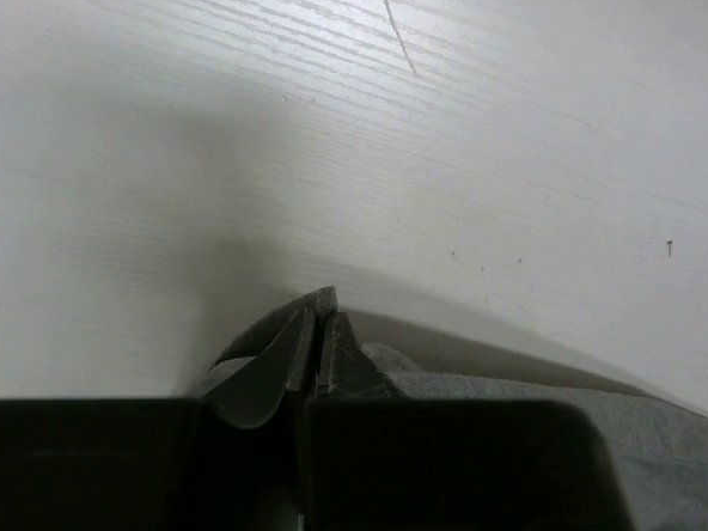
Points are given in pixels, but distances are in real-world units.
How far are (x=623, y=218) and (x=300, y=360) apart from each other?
0.681 feet

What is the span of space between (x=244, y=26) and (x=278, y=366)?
0.451 ft

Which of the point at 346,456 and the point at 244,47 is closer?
the point at 346,456

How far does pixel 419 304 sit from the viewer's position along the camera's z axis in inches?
9.27

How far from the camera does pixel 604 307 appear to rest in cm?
25.9

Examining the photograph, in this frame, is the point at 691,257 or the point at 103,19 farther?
the point at 691,257

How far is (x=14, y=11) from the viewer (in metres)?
0.159

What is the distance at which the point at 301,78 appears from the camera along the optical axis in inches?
7.33

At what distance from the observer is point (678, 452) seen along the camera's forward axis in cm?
29.7

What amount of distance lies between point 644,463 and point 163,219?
0.309m

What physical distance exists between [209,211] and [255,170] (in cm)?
2.6

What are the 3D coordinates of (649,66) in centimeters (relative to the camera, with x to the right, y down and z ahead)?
(13.2, -8.9, 21.2)

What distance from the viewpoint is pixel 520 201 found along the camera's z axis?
22.5 centimetres

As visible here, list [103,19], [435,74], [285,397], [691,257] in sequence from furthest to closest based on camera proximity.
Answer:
[691,257]
[435,74]
[103,19]
[285,397]

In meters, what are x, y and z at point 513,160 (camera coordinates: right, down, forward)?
(0.073, -0.048, 0.217)

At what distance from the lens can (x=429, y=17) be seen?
0.187m

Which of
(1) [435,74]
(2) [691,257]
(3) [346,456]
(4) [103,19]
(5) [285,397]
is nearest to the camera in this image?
(3) [346,456]

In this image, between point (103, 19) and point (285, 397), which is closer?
point (285, 397)

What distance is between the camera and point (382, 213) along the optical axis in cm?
21.4

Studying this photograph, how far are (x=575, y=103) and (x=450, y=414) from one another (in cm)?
21.7

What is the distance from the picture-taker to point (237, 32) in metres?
0.175

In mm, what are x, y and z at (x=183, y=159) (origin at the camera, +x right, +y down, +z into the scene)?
(-69, -43, 189)

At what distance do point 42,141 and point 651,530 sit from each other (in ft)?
1.321
